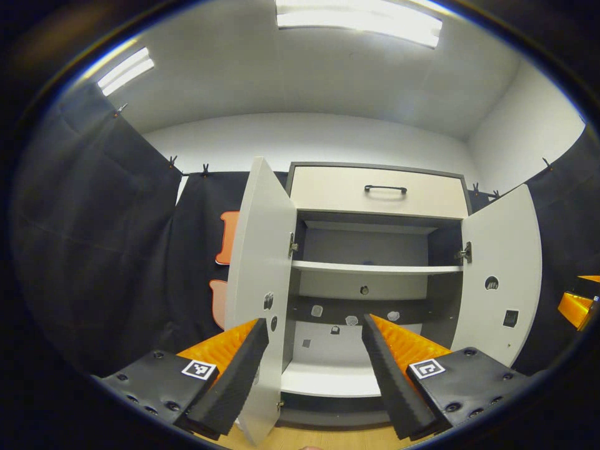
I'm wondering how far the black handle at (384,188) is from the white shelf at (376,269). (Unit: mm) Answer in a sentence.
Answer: In the real scene, the white shelf at (376,269) and the black handle at (384,188) are separated by 240 mm, point to point.
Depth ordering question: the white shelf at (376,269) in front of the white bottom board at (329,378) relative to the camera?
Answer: yes
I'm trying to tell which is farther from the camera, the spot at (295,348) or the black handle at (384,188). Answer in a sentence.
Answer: In this photo, of the spot at (295,348) and the black handle at (384,188), the more distant one is the spot at (295,348).
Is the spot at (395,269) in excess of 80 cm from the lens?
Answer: no
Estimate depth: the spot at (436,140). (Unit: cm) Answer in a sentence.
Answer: From where the picture was taken, the spot at (436,140) is about 175.7 cm away.
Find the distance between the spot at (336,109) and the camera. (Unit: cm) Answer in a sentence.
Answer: From where the picture was taken, the spot at (336,109) is about 201.2 cm away.
